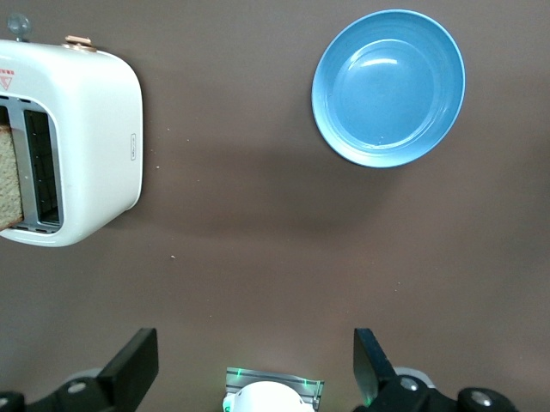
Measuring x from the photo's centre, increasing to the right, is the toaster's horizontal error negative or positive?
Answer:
negative
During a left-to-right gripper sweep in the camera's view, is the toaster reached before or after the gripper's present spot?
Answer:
before
